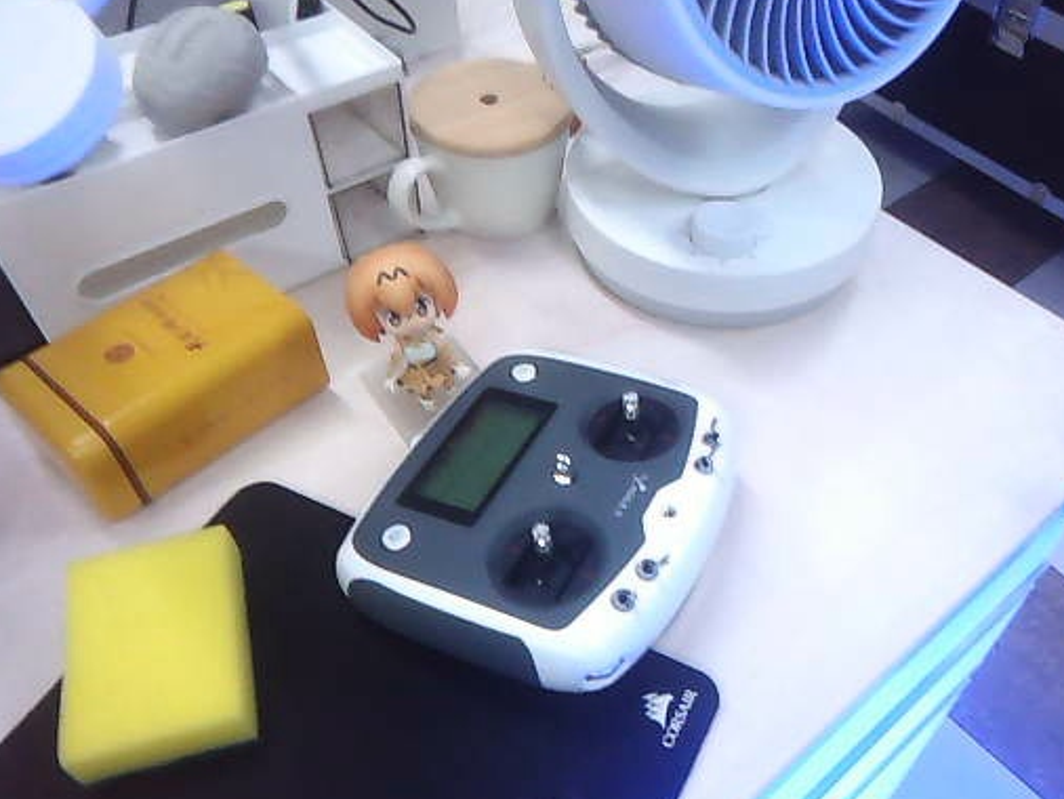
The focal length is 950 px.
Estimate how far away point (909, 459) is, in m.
0.537
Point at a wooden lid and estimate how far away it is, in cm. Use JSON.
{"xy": [486, 150], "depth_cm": 58.0}
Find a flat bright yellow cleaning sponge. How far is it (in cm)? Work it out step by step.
Position in the image: (152, 652)
Opposite edges: (139, 544), (160, 766)
Span in pixels = √((160 - 139)² + (766 - 544)²) = 223 px
Actual span ≈ 10.1 cm
Distance = focal length · actual span / span in pixels = 950 · 10.1 / 223 = 43.0 cm
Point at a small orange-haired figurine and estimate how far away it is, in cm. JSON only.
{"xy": [408, 316], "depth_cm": 48.9}
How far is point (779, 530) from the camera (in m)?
0.502
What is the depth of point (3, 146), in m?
0.282
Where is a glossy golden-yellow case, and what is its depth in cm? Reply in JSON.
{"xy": [150, 371], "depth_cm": 47.6}
